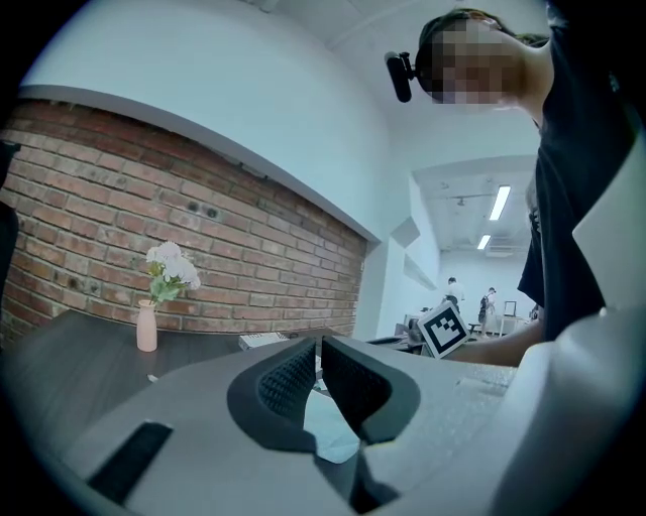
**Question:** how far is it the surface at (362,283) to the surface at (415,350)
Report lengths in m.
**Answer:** about 0.995 metres

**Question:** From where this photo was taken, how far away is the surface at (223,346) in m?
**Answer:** about 0.422 metres

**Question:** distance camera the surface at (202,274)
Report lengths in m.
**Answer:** about 0.463 metres

